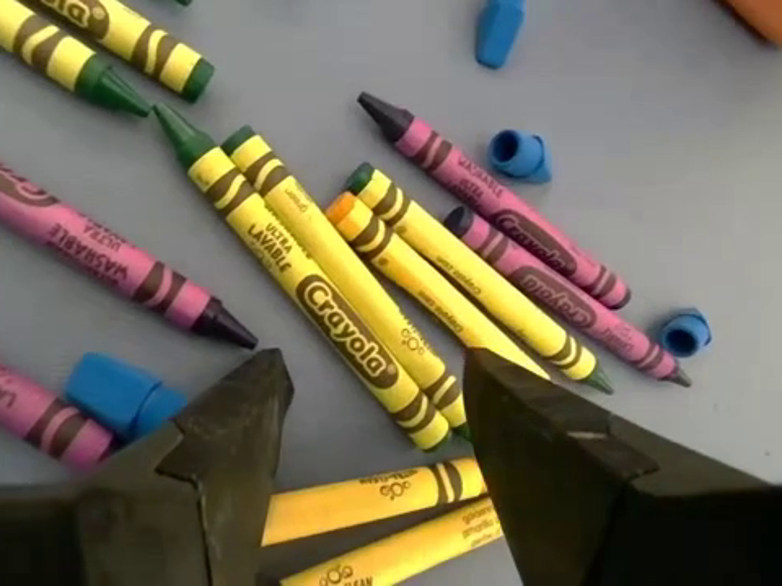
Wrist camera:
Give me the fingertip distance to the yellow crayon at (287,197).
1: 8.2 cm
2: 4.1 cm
2
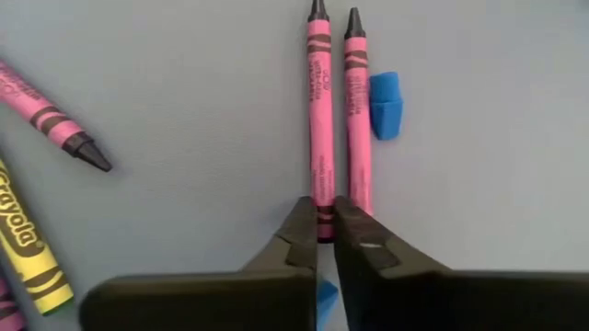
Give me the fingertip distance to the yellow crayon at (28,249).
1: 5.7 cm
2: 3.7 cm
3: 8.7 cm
3
